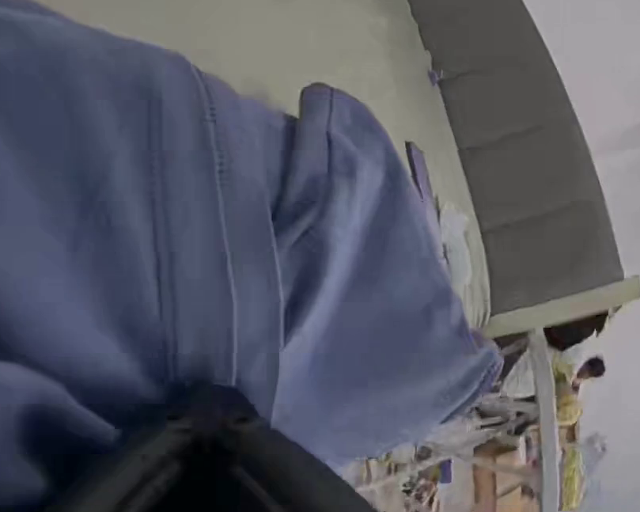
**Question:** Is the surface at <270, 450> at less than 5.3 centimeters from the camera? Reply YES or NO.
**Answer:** NO.

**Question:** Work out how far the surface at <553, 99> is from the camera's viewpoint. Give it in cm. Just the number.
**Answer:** 82.9

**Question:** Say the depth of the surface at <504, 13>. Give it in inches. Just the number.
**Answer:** 34.3

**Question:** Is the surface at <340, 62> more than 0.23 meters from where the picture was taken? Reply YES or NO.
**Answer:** YES.

